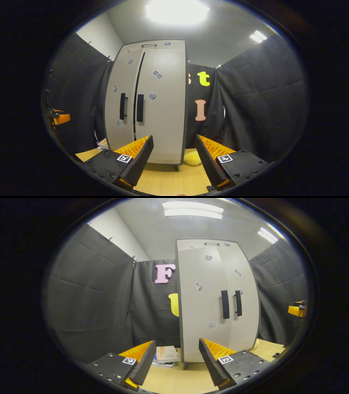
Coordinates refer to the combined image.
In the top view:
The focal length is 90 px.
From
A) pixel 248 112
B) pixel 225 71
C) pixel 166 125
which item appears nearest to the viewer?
pixel 166 125

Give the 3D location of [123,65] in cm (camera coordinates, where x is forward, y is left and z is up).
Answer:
(46.9, 34.5, 26.3)

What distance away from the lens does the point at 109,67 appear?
1.005m

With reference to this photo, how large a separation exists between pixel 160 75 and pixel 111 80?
338 millimetres

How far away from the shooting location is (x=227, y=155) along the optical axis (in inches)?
2.48

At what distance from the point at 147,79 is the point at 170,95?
165mm

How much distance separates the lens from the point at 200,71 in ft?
4.193

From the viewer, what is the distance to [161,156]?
392 millimetres

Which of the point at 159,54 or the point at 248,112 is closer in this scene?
the point at 159,54

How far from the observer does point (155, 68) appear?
45.8cm

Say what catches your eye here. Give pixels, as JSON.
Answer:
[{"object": "wooden table", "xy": [169, 179]}]

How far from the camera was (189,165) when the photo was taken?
19.69 inches

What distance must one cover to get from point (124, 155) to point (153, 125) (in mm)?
365

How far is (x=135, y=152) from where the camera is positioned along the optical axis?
0.083 m

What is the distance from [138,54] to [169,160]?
790 millimetres

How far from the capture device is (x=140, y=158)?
0.074m

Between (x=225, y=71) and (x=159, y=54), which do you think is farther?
(x=225, y=71)

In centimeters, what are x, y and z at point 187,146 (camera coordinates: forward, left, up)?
(101.8, -16.1, -71.9)
